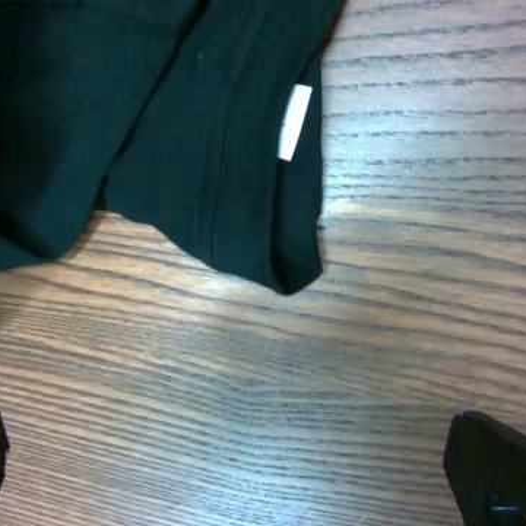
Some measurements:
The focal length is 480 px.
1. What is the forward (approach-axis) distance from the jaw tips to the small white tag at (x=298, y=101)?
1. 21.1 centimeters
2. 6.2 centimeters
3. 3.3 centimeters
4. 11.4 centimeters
4
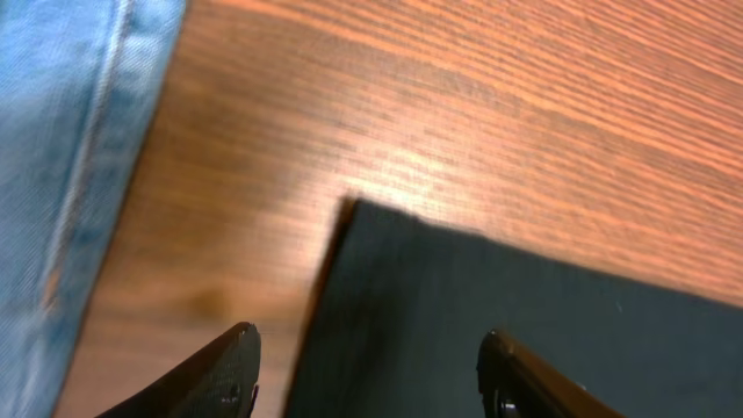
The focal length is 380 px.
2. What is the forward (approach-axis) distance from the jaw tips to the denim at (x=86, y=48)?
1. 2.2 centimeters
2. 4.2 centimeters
2
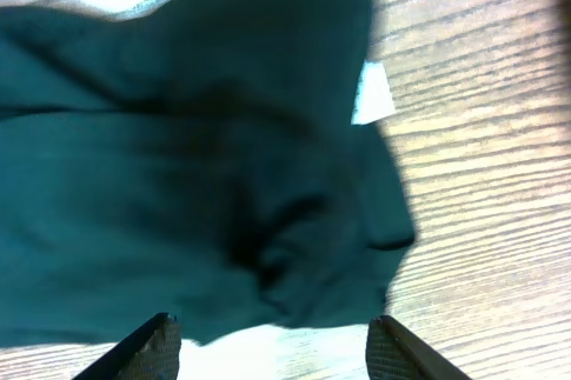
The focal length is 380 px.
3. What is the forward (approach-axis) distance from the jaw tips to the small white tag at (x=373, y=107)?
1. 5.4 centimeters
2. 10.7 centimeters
2
